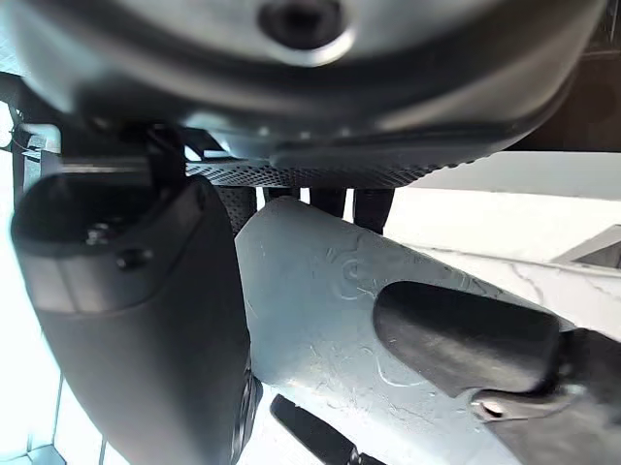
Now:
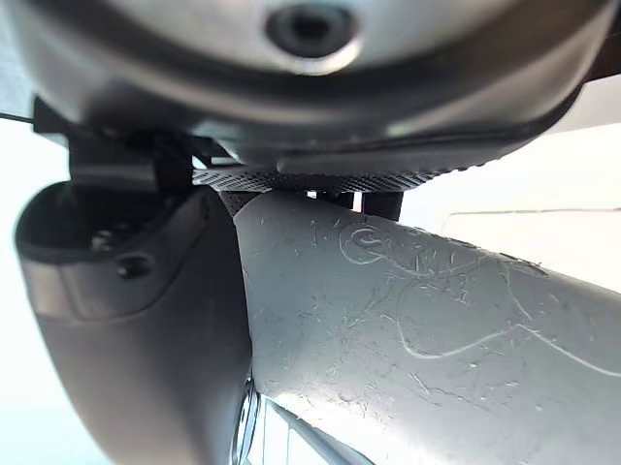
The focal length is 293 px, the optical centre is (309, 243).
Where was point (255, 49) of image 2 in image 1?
moved
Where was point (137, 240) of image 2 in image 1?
on the gripper
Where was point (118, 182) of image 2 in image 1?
on the gripper
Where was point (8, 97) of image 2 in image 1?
out of view
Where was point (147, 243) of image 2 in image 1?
on the gripper
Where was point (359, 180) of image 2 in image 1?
on the gripper
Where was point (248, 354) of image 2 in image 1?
on the gripper
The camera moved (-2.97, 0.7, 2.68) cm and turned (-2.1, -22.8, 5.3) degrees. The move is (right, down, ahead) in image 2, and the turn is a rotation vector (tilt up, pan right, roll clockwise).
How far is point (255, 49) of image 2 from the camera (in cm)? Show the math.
In image 1: it moved, so can't triangulate
Depth ≈ 4.1 cm
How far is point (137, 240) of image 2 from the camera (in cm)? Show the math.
In image 1: it moves with the camera, so can't triangulate
Depth ≈ 4.6 cm
